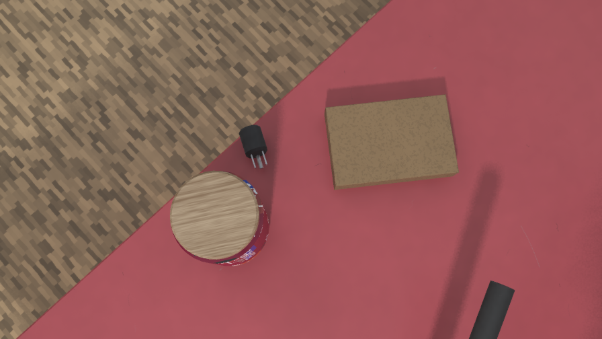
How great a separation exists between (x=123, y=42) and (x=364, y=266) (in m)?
1.040

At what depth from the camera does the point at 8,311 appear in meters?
1.299

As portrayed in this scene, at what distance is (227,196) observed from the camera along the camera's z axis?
493 mm

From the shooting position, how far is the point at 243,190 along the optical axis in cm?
49.4

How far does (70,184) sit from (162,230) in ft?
2.724

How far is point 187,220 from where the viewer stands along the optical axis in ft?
1.602

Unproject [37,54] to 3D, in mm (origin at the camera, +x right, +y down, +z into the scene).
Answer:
(-652, -284, 1414)

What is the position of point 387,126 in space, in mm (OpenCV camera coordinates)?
(94, -46, 622)

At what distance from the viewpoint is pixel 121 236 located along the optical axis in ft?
4.374

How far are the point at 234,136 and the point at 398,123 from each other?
80.5 centimetres

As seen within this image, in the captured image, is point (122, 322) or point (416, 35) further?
point (416, 35)

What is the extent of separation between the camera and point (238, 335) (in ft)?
1.985

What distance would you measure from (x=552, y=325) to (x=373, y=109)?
0.300 meters

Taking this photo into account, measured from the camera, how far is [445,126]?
0.623 metres

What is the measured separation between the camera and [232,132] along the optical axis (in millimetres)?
1383

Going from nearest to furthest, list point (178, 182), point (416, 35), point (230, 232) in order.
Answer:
1. point (230, 232)
2. point (416, 35)
3. point (178, 182)

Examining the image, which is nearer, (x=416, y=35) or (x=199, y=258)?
(x=199, y=258)
